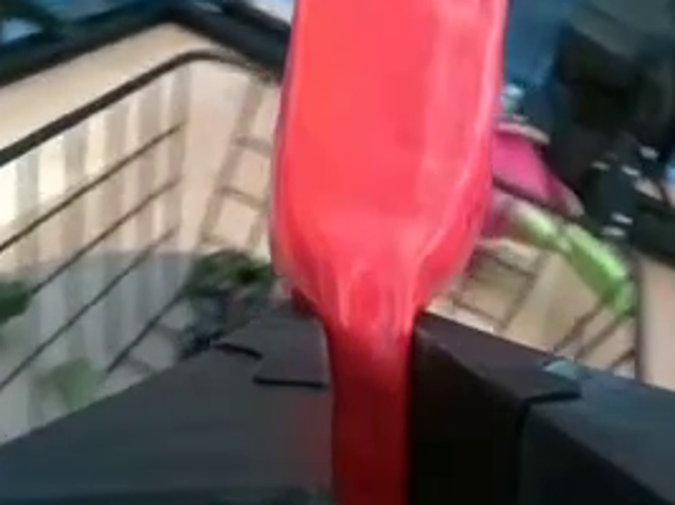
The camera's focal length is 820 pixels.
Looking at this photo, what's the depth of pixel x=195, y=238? 466 mm.
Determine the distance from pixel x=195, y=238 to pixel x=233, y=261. 70 mm.
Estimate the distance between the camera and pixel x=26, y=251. 405 mm.
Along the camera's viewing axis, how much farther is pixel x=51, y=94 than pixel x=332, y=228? 436 mm.
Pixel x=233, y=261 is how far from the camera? 403 mm.
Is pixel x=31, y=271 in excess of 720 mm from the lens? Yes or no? No.
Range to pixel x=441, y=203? 98 mm.
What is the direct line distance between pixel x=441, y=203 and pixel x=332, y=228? 13 mm.
